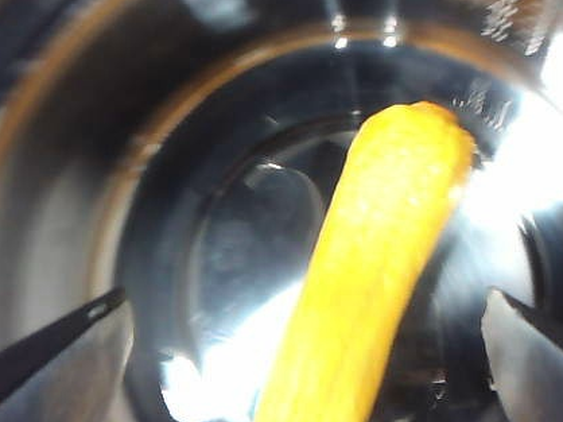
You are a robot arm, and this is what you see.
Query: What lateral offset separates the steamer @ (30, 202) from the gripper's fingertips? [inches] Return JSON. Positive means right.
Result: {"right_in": -3.3}
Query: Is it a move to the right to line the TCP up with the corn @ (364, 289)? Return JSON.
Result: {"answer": true}
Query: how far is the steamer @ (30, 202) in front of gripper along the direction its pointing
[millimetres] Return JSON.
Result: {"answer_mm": 53}
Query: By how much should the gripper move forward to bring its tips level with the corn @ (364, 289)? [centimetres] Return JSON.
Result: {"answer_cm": 3.5}
